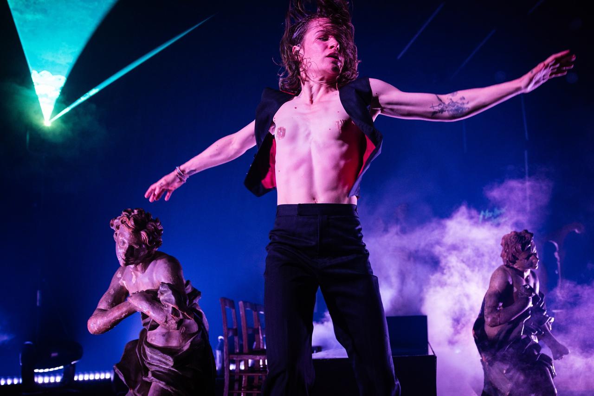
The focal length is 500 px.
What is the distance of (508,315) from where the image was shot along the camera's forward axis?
3.88 m

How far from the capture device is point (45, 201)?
7.05 m

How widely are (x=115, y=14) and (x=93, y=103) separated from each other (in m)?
1.38

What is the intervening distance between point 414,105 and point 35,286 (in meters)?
6.41

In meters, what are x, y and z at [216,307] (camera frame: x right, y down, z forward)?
(-1.21, 1.66, 7.52)

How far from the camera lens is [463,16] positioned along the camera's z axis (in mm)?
7652

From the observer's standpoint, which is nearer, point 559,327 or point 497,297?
point 497,297

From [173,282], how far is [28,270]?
203 inches

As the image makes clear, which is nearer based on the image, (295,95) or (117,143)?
(295,95)

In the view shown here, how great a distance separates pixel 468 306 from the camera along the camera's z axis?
7.15 metres

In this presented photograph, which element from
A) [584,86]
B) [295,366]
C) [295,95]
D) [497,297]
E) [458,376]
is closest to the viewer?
[295,366]

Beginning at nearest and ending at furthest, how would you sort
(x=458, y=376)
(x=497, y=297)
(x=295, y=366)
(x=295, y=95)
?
1. (x=295, y=366)
2. (x=295, y=95)
3. (x=497, y=297)
4. (x=458, y=376)

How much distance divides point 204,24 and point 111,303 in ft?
19.4

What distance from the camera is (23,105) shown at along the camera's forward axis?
7086mm

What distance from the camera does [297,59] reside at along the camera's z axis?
254 centimetres

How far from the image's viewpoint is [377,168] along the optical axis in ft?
25.6

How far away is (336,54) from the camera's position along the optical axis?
2.35 meters

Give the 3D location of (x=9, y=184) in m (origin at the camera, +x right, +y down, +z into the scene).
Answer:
(-4.01, -0.19, 6.95)

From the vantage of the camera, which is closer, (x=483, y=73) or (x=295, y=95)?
(x=295, y=95)

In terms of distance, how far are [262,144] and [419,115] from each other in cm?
74

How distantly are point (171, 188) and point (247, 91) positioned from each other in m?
5.35

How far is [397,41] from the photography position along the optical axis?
7.81 m

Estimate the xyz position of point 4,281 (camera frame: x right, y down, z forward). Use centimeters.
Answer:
(-398, 113, 676)
